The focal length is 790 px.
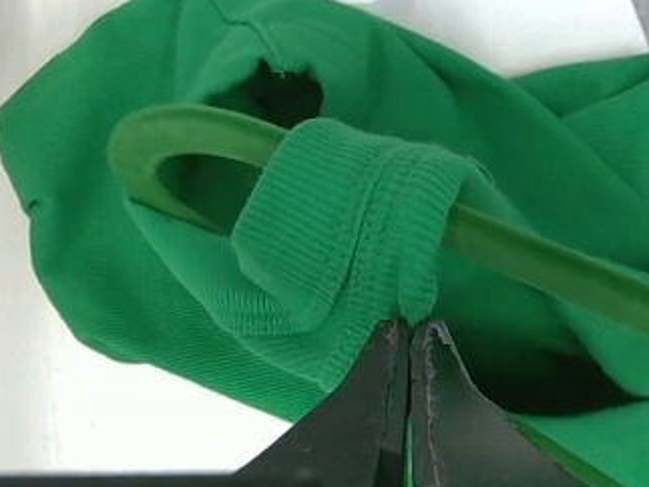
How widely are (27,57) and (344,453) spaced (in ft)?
0.951

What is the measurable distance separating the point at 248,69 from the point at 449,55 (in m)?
0.087

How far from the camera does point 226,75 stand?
237mm

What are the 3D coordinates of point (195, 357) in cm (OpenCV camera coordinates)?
(-4.3, 3.8, 27.2)

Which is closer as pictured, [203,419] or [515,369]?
[515,369]

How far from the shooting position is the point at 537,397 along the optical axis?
251 mm

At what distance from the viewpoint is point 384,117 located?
274mm

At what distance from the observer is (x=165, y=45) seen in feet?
0.915

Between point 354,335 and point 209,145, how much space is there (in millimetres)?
58

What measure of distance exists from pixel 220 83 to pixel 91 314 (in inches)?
3.85

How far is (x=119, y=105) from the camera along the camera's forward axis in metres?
0.280

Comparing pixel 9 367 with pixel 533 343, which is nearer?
pixel 533 343

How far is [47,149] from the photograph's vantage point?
0.279m

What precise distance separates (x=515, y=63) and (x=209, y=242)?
0.590 feet

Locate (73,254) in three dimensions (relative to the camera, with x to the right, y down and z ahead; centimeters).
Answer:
(-8.6, 0.4, 28.2)

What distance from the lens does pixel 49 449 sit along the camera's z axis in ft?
1.105

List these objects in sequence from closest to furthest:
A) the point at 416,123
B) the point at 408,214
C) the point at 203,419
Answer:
the point at 408,214 → the point at 416,123 → the point at 203,419

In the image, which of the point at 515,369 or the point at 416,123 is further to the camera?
the point at 416,123

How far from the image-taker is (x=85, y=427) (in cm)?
33.6

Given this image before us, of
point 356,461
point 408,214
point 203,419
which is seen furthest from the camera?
point 203,419

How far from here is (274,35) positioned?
0.769 feet

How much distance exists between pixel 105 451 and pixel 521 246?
242 mm

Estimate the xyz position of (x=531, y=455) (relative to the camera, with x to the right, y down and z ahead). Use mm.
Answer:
(22, 23, 83)
